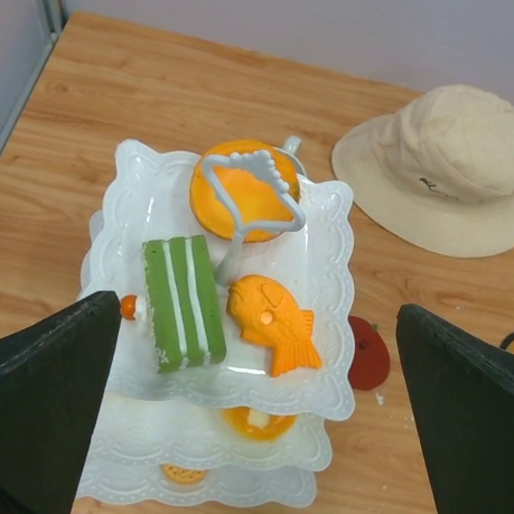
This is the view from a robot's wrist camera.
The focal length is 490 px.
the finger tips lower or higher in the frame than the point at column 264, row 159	lower
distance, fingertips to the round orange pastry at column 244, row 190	5.2 inches
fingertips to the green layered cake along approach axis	2.0 inches
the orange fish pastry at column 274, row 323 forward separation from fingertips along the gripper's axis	2.0 inches
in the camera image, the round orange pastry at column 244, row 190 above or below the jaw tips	above
